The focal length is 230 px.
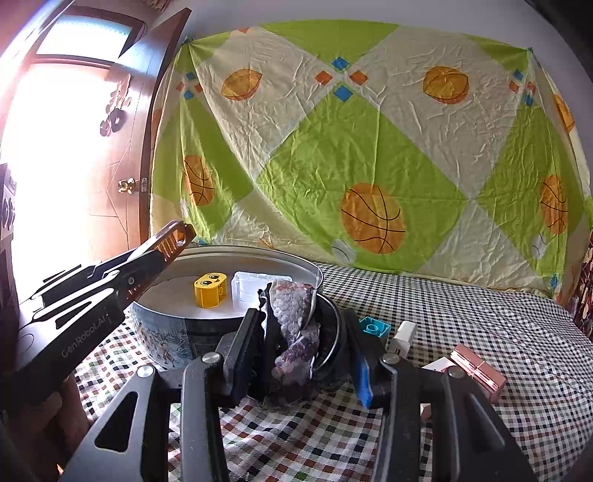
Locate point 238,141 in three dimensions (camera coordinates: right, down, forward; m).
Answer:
(-0.171, -0.318, 0.564)

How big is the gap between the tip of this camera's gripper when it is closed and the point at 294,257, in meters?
0.250

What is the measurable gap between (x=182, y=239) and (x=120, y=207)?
0.907 meters

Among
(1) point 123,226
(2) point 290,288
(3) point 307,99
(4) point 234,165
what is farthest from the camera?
(1) point 123,226

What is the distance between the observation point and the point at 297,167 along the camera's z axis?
528mm

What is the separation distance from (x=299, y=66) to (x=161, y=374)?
681mm

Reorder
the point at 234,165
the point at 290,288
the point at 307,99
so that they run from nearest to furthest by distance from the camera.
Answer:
the point at 290,288, the point at 307,99, the point at 234,165

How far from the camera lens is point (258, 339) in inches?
3.81

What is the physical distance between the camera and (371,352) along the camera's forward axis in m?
0.078

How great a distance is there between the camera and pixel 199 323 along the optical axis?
0.539 feet

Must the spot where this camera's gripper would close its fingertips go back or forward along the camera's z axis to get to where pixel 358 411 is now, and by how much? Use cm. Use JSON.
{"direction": "forward", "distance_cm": 2.6}

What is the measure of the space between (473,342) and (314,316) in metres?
0.298

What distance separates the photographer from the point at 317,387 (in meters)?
0.085

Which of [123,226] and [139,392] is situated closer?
[139,392]

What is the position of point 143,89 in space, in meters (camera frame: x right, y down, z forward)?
(-0.665, -0.708, 0.601)

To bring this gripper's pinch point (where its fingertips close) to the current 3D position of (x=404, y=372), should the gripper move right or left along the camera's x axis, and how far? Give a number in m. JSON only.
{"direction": "right", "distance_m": 0.034}

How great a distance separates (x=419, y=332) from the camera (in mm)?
283

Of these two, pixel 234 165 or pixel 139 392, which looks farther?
pixel 234 165

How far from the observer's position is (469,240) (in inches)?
16.89

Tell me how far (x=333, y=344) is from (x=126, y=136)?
1.106 meters

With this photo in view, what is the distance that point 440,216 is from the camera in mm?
444

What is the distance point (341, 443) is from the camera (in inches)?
4.84

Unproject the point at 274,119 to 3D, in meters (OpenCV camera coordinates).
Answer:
(-0.065, -0.353, 0.516)

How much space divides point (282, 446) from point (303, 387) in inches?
3.52

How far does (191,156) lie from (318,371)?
0.728 m

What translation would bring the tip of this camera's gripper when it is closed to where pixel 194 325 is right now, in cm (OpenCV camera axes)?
(-8.6, 2.0, 3.5)
